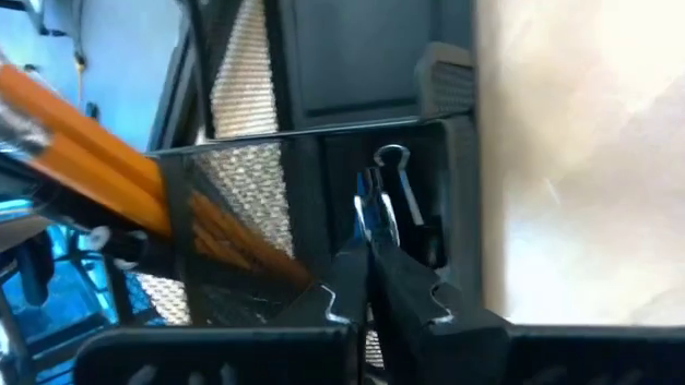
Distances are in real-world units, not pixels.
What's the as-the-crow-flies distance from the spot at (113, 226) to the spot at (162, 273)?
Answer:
1.8 centimetres
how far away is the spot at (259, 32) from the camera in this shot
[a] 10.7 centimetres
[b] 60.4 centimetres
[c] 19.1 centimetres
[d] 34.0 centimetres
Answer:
[c] 19.1 centimetres
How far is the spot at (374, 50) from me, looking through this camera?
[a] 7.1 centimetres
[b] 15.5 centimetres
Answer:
[b] 15.5 centimetres
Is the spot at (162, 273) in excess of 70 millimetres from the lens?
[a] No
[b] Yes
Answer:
[b] Yes
